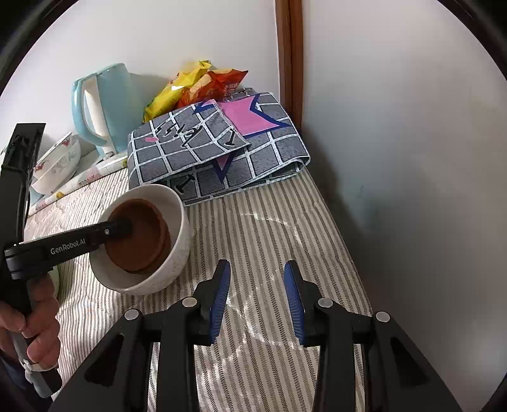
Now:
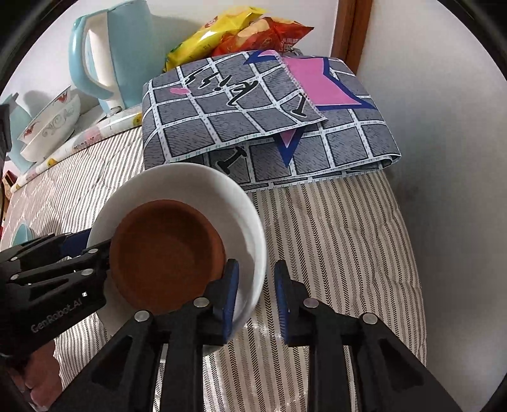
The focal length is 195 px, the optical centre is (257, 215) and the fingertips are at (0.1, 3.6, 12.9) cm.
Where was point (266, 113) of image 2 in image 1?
[206, 148]
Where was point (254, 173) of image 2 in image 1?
[200, 190]
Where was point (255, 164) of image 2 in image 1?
[200, 184]
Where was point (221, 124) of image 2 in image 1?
[173, 160]
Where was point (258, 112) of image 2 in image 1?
[200, 149]
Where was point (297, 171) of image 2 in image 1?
[229, 185]
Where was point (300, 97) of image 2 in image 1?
[231, 131]
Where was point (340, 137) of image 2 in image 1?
[259, 155]
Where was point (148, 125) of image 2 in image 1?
[131, 165]
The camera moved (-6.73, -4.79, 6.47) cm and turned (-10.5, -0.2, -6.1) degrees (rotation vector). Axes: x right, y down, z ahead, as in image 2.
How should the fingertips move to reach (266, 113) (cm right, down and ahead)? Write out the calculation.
Same point in image 1: (206, 148)
Lens distortion: too large to triangulate
Depth ≈ 17.1 cm
Right of the camera ≈ 0.9 cm
Down from the camera ≈ -9.9 cm
From the fingertips = (right, down, depth) - fingertips = (0.9, -9.9, 17.1) - (0.1, 3.6, 12.9) = (0.8, -13.5, 4.2) cm
Would the fingertips close on that exact spot? no
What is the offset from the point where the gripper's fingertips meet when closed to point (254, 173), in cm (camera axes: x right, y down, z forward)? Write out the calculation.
Same point in image 1: (200, 190)
Lens distortion: small
Without the rotation = (200, 190) rotated by (10.5, 0.2, 6.1) degrees = (203, 146)
Shift in x = 203 - 254 = -51 px
Pixels from centre = 203 - 257 = -54 px
Depth = (focal length * move right - pixels from centre * move ahead) / shift = (195 * (-6.73) - (-54) * 6.47) / (-51) = (-1312.35 - (-349.38)) / (-51) = -962.97 / (-51) = 18.9 cm
Right of the camera ≈ -0.3 cm
Down from the camera ≈ -4.2 cm
From the fingertips = (right, down, depth) - fingertips = (-0.3, -4.2, 18.9) - (0.1, 3.6, 12.9) = (-0.4, -7.8, 6.0) cm
Would the fingertips close on that exact spot? no
